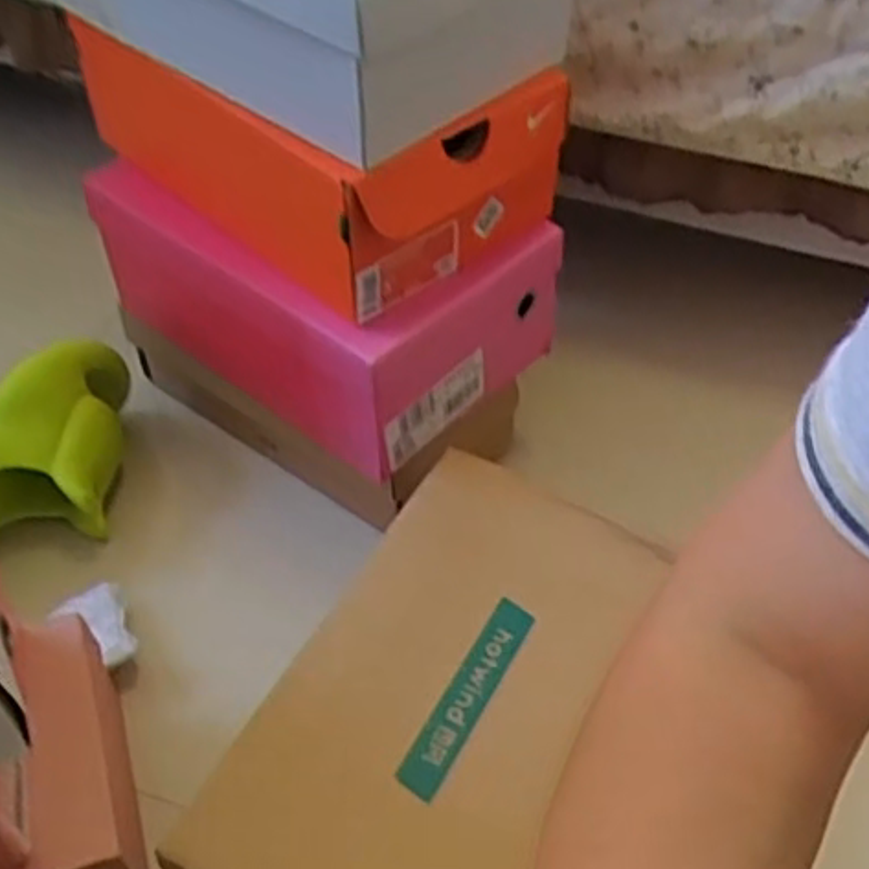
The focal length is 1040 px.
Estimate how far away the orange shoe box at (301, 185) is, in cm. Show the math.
Endpoints: (95, 125), (557, 176)
True size ~ 31.5 cm
Size in the image = sqrt((557 - 95)**2 + (176 - 125)**2) = 465 px
Distance from the camera = focal length * true size / size in the image = 1040 * 31.5 / 465 = 70.5 cm
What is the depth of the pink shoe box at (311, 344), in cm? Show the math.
Endpoints: (85, 200), (561, 266)
True size ~ 36.0 cm
Size in the image = sqrt((561 - 85)**2 + (266 - 200)**2) = 481 px
Distance from the camera = focal length * true size / size in the image = 1040 * 36.0 / 481 = 77.8 cm
